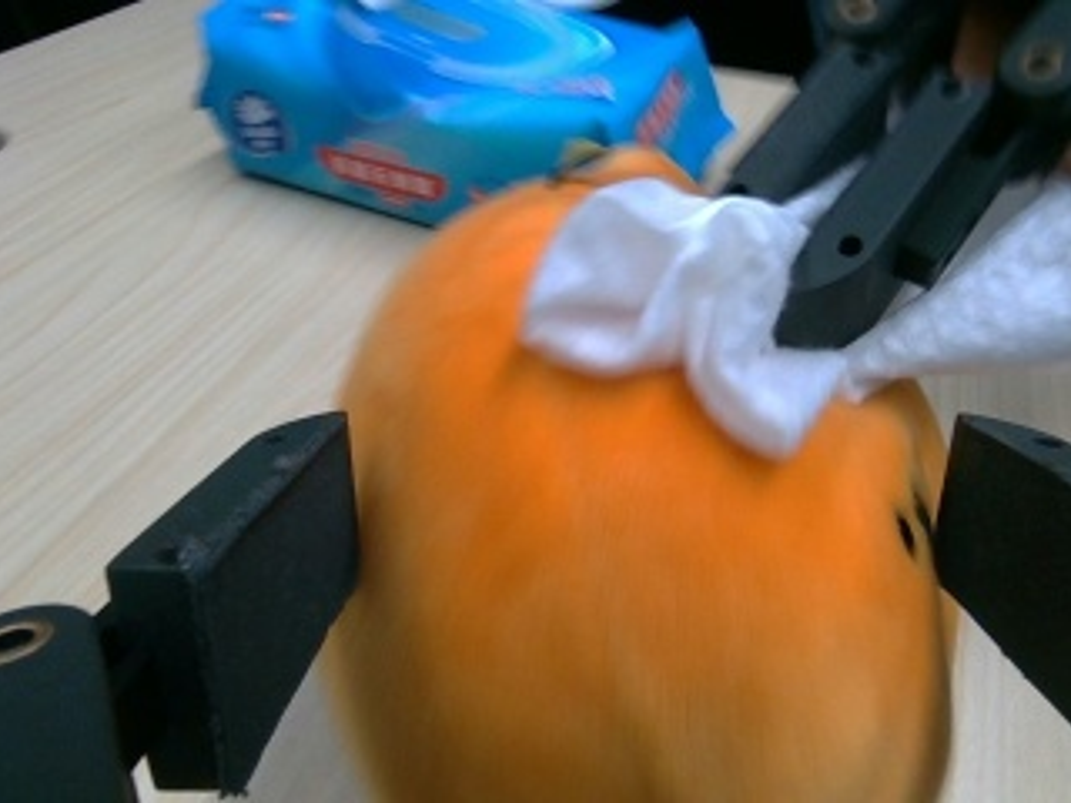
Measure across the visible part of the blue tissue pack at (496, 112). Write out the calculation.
Actual span: about 22.4 cm
Endpoints: (209, 112), (721, 112)
Apparent span = 721 - 209 = 512 px
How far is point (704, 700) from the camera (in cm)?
8.3
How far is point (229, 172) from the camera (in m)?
0.339
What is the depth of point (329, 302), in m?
0.272
